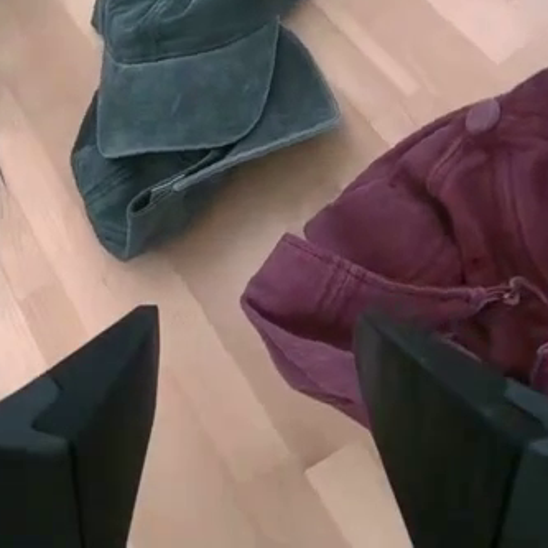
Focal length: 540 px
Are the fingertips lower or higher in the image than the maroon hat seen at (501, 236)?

lower

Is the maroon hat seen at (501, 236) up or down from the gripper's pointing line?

down

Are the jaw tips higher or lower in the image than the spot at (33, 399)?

higher

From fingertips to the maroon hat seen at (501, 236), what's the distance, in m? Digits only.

0.18

